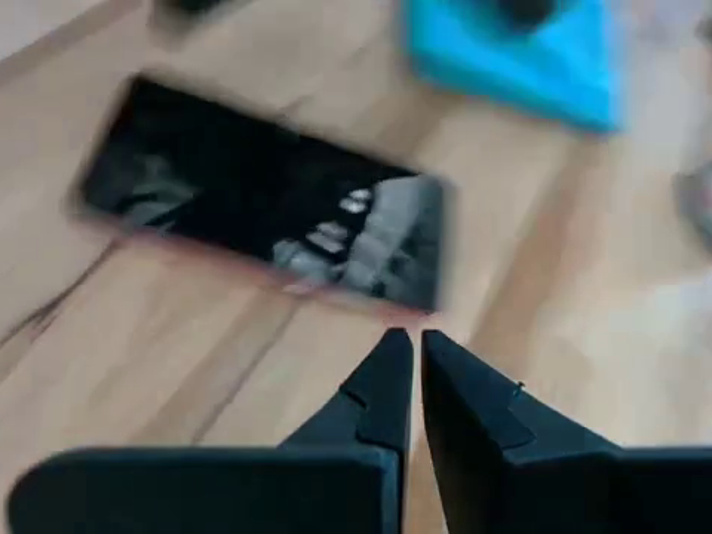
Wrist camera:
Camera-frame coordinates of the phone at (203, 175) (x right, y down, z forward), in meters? -0.066, -0.037, 0.187
